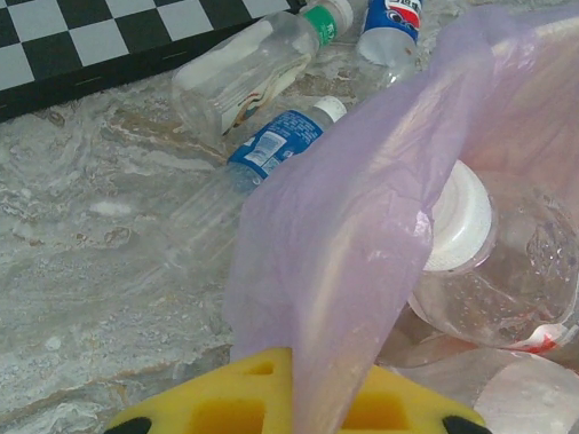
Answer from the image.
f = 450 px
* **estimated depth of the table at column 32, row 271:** 35.7 centimetres
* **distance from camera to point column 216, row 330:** 36.8 centimetres
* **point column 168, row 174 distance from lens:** 40.1 centimetres
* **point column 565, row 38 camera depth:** 12.2 centimetres
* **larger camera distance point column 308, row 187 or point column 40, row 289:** Point column 40, row 289
